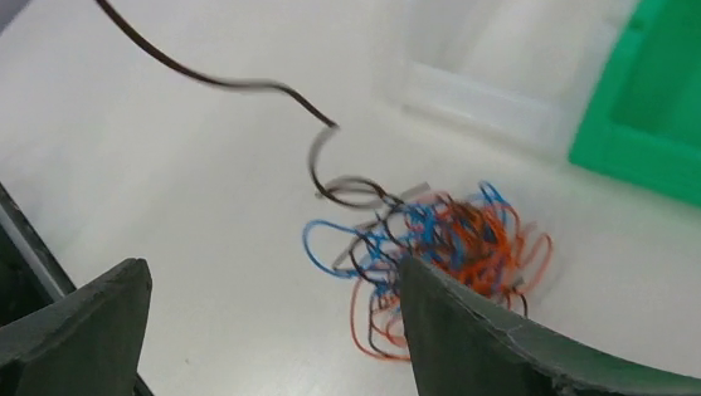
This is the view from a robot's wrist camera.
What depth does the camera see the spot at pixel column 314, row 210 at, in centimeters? Approx. 38.3 centimeters
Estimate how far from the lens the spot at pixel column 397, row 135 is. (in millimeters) Approx. 390 millimeters
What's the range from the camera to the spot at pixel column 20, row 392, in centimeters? Approx. 6.9 centimeters
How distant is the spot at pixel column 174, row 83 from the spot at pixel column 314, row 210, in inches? Approx. 7.3 inches
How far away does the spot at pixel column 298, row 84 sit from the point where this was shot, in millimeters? Approx. 427 millimeters
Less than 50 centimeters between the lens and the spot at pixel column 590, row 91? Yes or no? Yes
